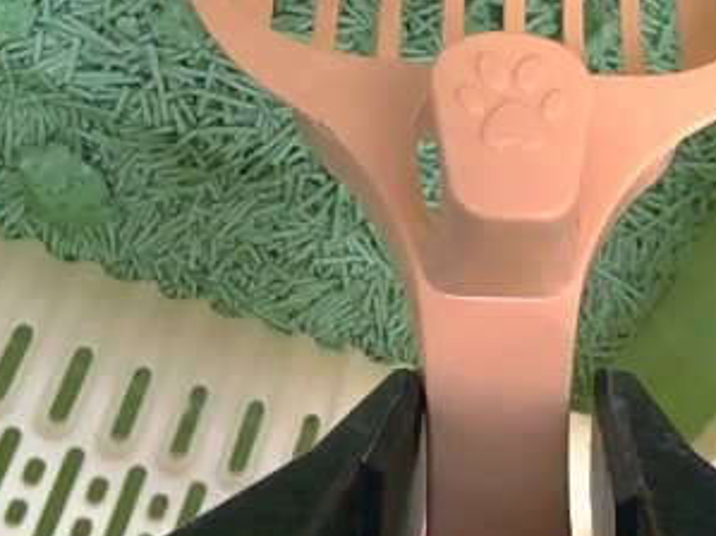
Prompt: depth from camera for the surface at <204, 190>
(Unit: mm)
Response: 280 mm.

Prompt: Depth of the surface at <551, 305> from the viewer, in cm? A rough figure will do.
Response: 13 cm.

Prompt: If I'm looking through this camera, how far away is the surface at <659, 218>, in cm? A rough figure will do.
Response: 28 cm.

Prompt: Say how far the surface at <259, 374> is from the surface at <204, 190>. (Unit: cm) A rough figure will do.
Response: 7 cm.

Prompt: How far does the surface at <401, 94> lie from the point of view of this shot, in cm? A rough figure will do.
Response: 15 cm.

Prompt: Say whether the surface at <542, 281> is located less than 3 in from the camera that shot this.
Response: Nope.

